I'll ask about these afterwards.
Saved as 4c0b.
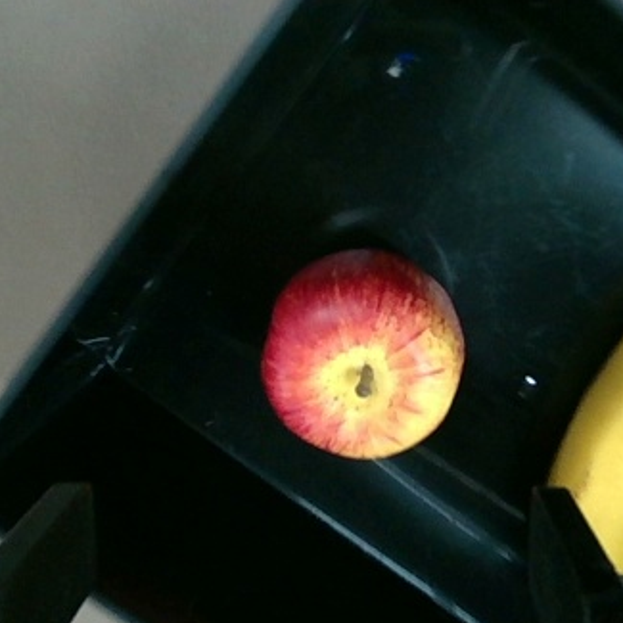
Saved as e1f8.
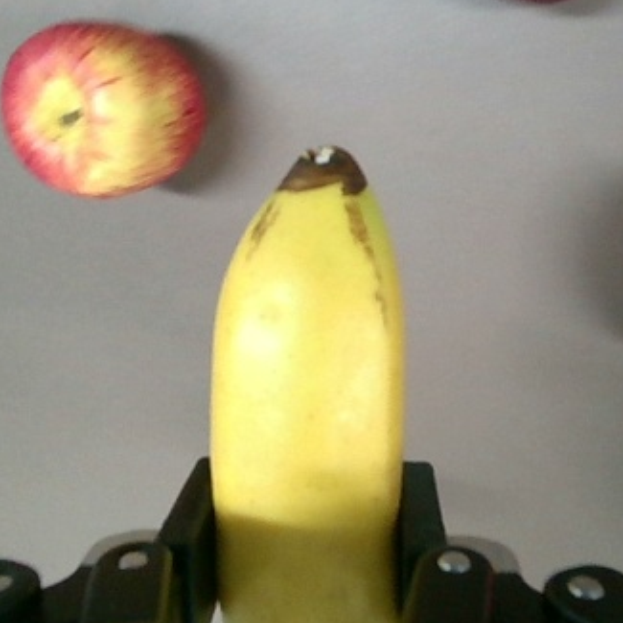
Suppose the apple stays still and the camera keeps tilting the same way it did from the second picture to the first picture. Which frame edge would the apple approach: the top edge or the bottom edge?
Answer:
the bottom edge
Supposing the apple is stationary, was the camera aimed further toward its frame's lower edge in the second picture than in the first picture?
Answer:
yes
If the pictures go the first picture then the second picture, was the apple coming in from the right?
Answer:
yes
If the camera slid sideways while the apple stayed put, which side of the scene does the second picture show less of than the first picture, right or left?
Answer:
left
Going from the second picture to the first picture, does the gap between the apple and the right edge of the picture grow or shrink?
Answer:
shrink
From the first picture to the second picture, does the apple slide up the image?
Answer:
yes
